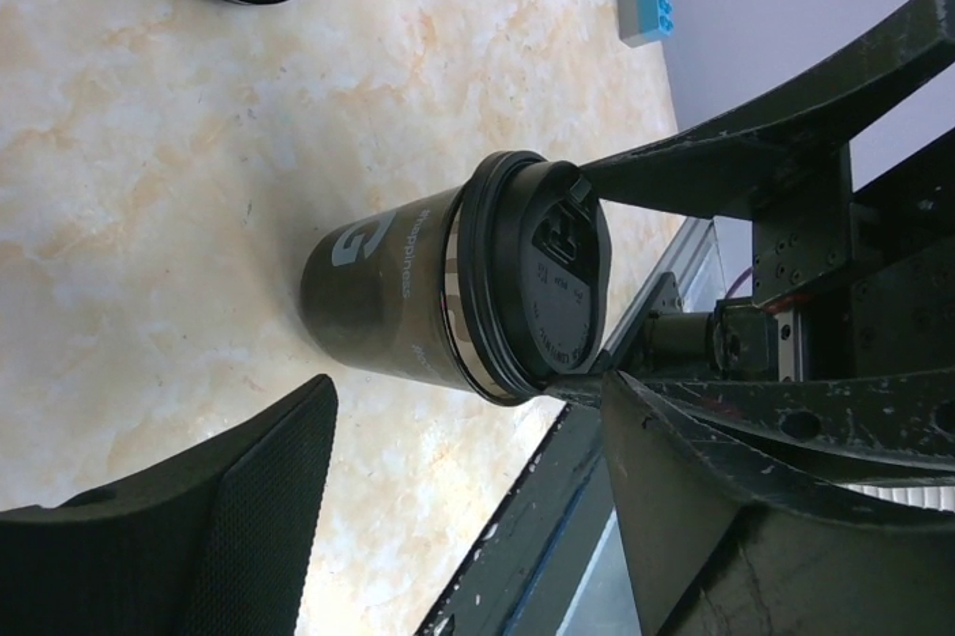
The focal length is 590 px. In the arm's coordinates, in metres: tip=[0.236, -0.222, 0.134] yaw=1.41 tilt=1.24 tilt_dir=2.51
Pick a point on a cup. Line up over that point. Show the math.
Cup: pixel (452, 295)
Spot straight below the gripper: (215, 386)
Error right in the image ≈ 0.025 m
Error up in the image ≈ 0.029 m
Image right, in the arm's axes = (cos(yaw), sin(yaw)) = (cos(1.41), sin(1.41)) = (0.160, 0.987)
Image up, in the arm's axes = (-sin(yaw), cos(yaw)) = (-0.987, 0.160)
Move = error right × image right + error up × image up = 0.025 × (0.160, 0.987) + 0.029 × (-0.987, 0.160) = (-0.025, 0.029) m
New position = tip + move = (0.236, -0.222) + (-0.025, 0.029) = (0.211, -0.193) m
Distance to move = √((-0.025)² + 0.029²) = 0.038 m
Lined up already (within 0.02 m)? 0.038 ≥ 0.02, so no
